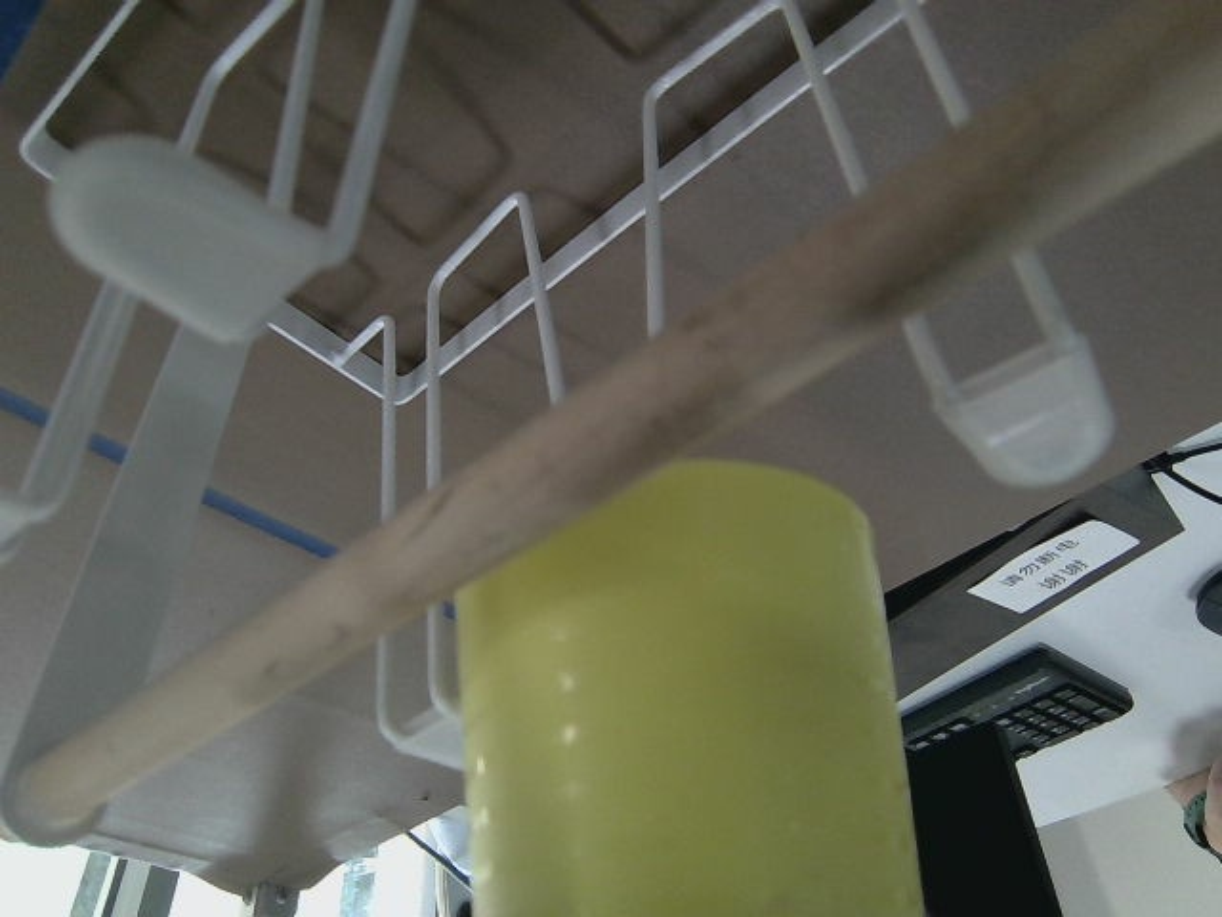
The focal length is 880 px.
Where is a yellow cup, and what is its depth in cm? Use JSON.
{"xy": [684, 749], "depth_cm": 10.5}
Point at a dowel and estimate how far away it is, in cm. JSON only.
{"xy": [1131, 104], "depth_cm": 7.3}
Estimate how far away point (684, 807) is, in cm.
10.2
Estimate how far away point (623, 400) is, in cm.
9.7
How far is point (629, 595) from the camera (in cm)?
11.1
